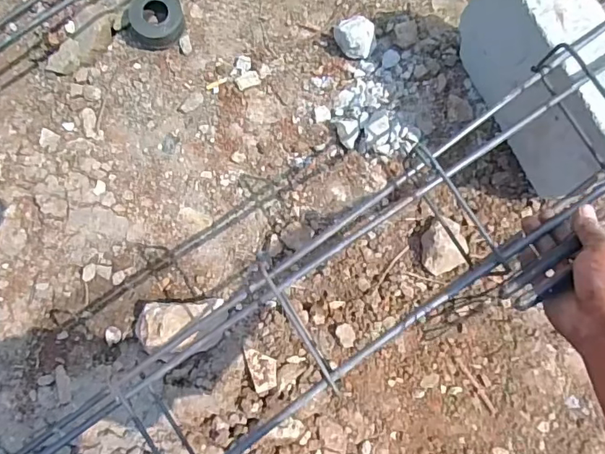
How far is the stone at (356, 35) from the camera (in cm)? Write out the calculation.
Edge pixels: (354, 16), (354, 59)
Real size ≈ 6.7 cm
Size in the image = 59 - 16 = 43 px
Focal length ≈ 490 px
Depth = focal length * real size / size in the image = 490 * 6.7 / 43 = 76.3 cm
